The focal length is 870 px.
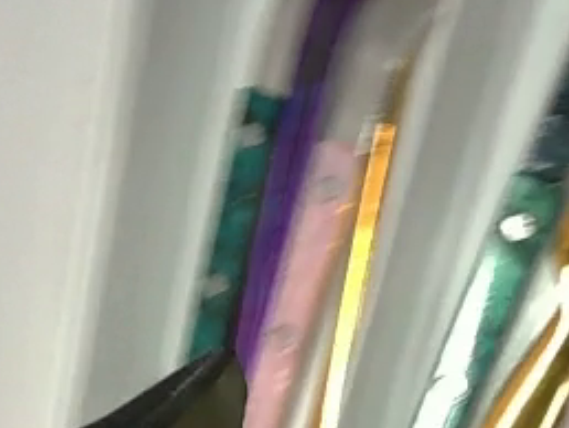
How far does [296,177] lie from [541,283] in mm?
70

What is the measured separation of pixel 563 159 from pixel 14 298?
8.48 inches

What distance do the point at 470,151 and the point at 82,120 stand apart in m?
0.140

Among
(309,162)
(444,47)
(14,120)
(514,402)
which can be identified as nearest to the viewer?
(444,47)

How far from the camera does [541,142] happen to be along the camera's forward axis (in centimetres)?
19.8

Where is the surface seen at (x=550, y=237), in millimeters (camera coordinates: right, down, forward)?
(62, 5, 198)

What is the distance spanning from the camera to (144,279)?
0.259m

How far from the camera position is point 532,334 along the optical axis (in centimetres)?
20.8

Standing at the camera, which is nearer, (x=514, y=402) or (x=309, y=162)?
(x=514, y=402)

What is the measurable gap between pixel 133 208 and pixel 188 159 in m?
0.021

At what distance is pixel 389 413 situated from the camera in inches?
9.35

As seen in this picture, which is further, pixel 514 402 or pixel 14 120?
pixel 14 120

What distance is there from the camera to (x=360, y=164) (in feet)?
0.727

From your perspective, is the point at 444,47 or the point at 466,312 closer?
the point at 444,47

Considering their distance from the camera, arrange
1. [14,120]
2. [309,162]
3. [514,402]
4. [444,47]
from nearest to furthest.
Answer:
1. [444,47]
2. [514,402]
3. [309,162]
4. [14,120]

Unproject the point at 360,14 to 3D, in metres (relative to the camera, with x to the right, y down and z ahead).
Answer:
(0.019, -0.050, 0.219)

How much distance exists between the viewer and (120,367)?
26.7 centimetres

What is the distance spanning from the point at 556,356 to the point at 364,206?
0.203ft

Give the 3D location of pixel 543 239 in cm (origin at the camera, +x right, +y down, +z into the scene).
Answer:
(6.1, 0.6, 19.7)

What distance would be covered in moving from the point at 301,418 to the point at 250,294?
39 mm

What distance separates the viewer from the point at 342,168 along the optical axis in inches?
8.80

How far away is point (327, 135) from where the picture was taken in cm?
22.6

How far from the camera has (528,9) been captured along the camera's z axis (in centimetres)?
19.8
